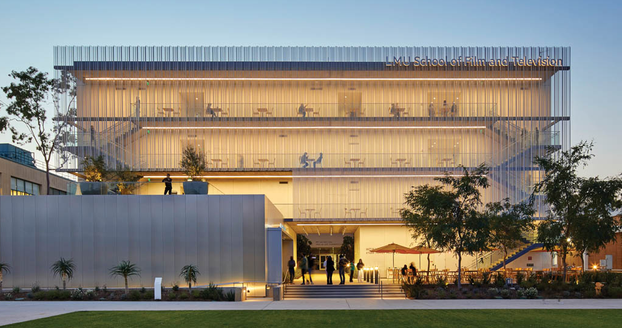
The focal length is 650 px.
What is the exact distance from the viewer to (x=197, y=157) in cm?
4305

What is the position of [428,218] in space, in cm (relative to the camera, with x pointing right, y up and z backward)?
(587, -271, -3260)

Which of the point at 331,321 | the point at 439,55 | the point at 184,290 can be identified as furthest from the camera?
the point at 439,55

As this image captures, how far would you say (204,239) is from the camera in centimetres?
3170

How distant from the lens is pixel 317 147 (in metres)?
47.7

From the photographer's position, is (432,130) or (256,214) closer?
(256,214)

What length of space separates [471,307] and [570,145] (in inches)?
999

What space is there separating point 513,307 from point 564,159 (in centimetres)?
1313

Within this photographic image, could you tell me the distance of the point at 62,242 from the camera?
105 feet

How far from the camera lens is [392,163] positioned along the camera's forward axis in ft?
155

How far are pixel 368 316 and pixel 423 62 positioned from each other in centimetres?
2820

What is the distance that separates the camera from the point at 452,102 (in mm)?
47236

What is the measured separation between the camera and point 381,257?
1793 inches

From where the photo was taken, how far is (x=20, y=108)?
43008 millimetres

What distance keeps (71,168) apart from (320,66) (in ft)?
62.8

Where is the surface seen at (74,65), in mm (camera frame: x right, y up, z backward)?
(-16924, 7020, -46551)

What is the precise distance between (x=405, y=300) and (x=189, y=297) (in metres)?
9.52

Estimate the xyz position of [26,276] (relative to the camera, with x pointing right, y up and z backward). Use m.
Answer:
(-13.78, -5.41, -31.91)

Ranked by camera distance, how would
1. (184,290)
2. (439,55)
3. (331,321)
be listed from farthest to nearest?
1. (439,55)
2. (184,290)
3. (331,321)

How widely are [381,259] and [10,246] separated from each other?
23.9 metres

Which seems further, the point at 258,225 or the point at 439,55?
the point at 439,55

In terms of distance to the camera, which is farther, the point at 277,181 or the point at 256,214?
the point at 277,181

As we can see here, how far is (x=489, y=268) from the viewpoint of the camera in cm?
3941
